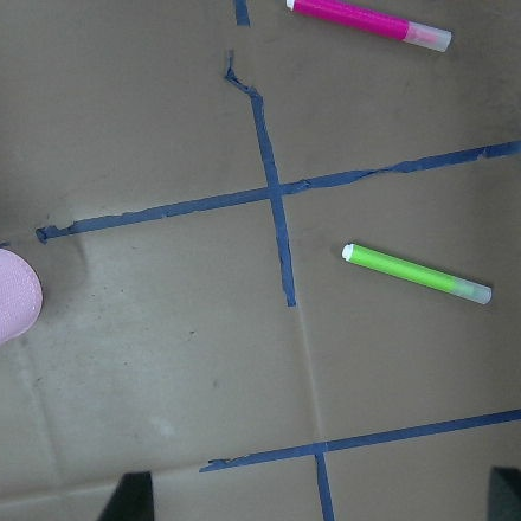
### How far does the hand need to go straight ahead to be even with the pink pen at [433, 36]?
Around 30 cm forward.

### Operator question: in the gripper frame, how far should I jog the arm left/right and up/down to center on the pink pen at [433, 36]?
It's 11 cm right and 23 cm up in the gripper's frame.

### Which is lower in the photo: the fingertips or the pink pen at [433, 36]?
The fingertips are lower in the photo.

